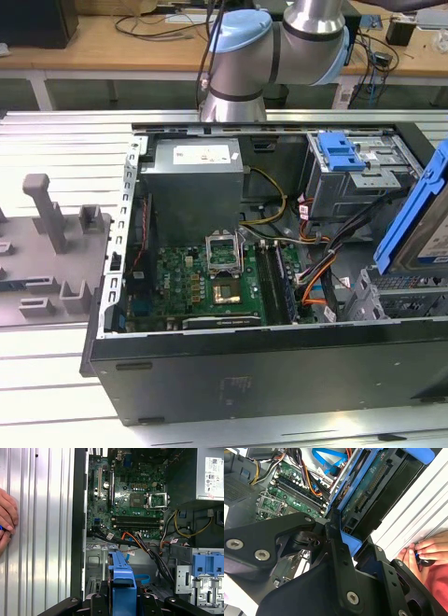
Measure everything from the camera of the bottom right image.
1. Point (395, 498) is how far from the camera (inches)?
It's about 4.4 in away.
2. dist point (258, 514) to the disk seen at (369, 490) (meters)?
They're about 0.435 m apart.
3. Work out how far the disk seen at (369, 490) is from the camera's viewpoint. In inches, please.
4.6 in from the camera.
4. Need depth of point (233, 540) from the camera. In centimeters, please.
Somewhere near 6.8 cm.
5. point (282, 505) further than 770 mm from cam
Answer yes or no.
No.
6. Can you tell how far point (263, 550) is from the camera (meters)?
Depth: 0.071 m.
